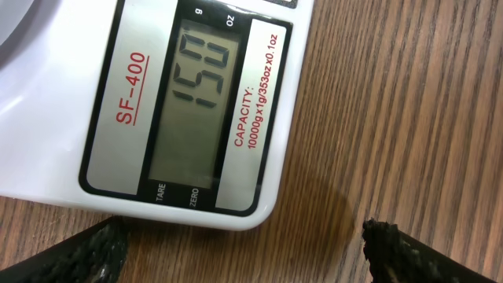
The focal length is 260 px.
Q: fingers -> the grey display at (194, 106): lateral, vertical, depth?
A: 0.7 inches left, then 1.8 inches up, then 0.3 inches forward.
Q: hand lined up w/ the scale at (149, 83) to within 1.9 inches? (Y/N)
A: N.
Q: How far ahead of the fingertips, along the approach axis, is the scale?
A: Approximately 0.3 inches.
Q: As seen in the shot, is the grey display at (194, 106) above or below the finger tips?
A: Above.
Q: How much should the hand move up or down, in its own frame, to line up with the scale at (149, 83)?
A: 2.1 inches up.
